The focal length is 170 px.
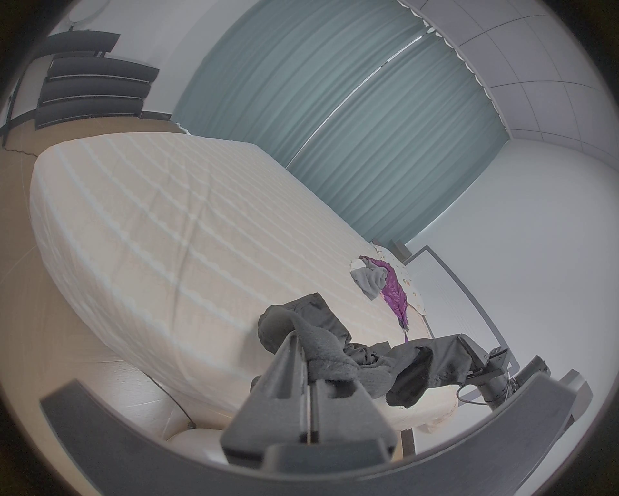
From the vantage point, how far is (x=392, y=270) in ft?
2.82

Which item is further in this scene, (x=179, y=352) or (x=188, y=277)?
(x=188, y=277)

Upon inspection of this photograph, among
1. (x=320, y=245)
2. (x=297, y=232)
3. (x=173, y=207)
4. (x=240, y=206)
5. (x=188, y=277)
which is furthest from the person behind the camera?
(x=320, y=245)

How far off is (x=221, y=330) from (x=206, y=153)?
0.69 metres

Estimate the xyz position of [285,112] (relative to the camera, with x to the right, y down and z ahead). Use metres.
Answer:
(-0.228, -1.339, 1.367)

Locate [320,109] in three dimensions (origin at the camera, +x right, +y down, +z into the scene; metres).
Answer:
(0.113, -1.342, 1.331)

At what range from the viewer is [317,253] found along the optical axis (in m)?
0.65

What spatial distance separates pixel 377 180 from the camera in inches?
64.15

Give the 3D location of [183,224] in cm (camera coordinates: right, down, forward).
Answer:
(-26.3, -4.8, 29.8)

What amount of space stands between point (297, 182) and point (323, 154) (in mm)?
550

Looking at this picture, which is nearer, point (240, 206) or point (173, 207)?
point (173, 207)

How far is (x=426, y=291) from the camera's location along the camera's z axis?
1304 millimetres

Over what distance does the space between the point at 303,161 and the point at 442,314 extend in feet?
6.19

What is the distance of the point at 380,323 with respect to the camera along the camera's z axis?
618 millimetres

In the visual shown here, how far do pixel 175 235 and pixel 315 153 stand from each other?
5.315ft

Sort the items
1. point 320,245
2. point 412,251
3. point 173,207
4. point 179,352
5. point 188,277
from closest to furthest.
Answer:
point 179,352
point 188,277
point 173,207
point 320,245
point 412,251

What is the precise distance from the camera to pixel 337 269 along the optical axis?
2.241 ft

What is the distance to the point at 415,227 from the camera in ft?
6.10

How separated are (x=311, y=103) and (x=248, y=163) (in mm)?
1103

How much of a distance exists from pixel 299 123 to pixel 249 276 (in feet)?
5.50

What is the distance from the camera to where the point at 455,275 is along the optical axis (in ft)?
3.78

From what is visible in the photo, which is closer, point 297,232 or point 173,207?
point 173,207

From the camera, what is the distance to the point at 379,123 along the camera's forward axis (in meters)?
1.34
